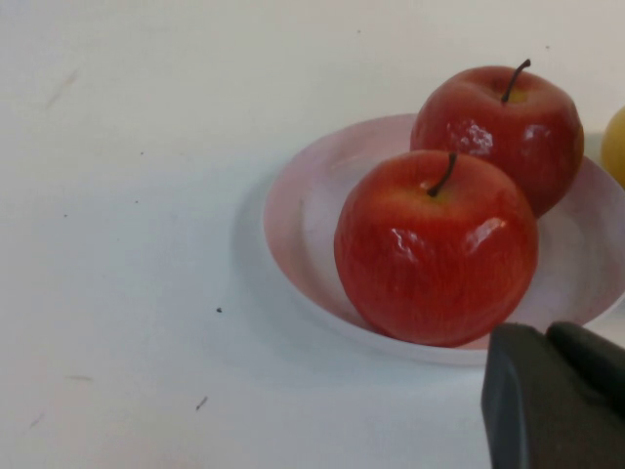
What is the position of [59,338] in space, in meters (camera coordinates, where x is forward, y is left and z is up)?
(0.276, 0.116, -0.042)

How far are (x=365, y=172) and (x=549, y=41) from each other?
0.795 ft

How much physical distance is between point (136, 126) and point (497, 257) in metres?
0.285

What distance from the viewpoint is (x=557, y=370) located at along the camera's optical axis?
0.090 m

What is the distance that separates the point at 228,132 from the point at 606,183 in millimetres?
234

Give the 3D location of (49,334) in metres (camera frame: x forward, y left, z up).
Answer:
(0.278, 0.121, -0.040)

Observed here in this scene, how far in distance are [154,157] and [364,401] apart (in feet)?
0.723

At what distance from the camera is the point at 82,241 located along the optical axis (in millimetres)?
325

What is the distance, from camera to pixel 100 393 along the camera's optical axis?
9.98 inches

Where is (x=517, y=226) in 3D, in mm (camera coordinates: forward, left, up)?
(221, -77, 8)

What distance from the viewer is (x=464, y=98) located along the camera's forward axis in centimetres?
26.9

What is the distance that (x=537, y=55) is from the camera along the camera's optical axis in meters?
0.471

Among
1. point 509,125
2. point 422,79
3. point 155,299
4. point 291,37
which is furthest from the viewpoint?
point 291,37

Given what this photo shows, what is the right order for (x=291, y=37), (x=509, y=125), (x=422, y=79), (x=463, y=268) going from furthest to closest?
1. (x=291, y=37)
2. (x=422, y=79)
3. (x=509, y=125)
4. (x=463, y=268)

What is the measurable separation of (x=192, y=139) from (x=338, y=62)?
148 millimetres

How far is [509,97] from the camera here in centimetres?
27.0

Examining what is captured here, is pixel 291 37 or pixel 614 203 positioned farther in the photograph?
pixel 291 37

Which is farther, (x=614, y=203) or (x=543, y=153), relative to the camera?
(x=614, y=203)

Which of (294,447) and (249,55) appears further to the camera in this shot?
(249,55)

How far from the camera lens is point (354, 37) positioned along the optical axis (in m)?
0.507

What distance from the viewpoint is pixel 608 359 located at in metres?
0.094

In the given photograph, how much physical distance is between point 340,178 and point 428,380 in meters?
0.145

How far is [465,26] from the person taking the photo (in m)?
0.515
